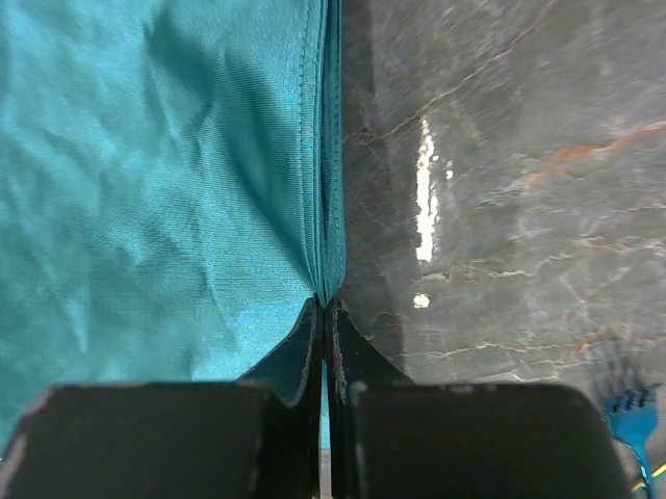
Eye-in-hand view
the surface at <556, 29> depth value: 133 mm
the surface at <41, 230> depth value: 182 mm
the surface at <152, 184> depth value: 168 mm
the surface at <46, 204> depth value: 177 mm
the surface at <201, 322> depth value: 197 mm
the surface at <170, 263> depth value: 184 mm
